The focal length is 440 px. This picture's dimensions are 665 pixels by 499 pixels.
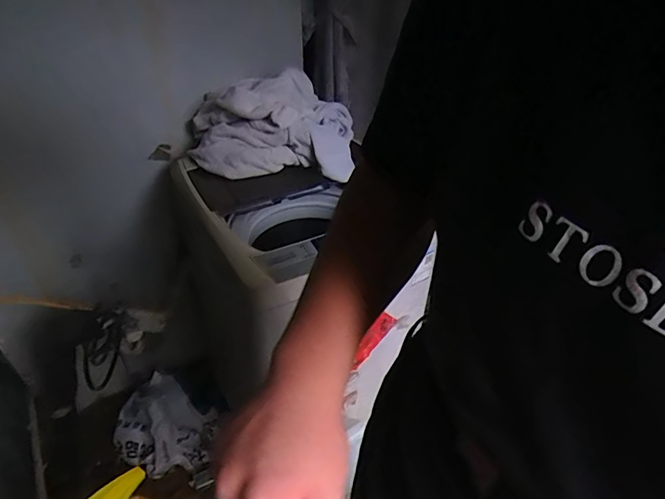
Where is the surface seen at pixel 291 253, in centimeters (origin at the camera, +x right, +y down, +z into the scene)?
(-8.0, 0.8, 86.5)

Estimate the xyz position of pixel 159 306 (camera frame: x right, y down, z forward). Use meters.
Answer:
(-0.533, 0.176, 1.361)

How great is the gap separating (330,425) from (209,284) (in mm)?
1212

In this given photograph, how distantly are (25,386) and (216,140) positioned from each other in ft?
2.75

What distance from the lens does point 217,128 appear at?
3.382 ft

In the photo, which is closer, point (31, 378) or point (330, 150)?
point (330, 150)

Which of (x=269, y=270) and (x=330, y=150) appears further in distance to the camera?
(x=330, y=150)

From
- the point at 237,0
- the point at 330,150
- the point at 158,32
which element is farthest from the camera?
the point at 330,150

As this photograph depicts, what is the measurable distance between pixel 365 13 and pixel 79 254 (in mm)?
975

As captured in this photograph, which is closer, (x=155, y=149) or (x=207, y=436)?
(x=155, y=149)

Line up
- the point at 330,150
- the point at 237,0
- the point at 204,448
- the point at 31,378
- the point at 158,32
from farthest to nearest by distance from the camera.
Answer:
the point at 204,448 > the point at 31,378 > the point at 330,150 > the point at 237,0 > the point at 158,32

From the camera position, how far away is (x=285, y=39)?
1.17 m

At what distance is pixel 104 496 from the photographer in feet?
1.21

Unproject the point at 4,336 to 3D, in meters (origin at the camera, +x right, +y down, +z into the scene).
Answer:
(-0.794, 0.211, 1.067)

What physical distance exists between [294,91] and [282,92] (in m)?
0.04

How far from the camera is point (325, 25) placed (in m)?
1.18

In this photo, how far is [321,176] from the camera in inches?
41.41

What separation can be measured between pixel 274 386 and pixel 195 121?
3.040ft

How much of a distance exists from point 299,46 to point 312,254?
66.2 cm

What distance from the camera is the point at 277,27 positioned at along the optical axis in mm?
1129

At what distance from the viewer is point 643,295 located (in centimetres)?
17.8

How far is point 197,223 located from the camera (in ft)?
4.21

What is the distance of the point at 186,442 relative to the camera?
1356 millimetres
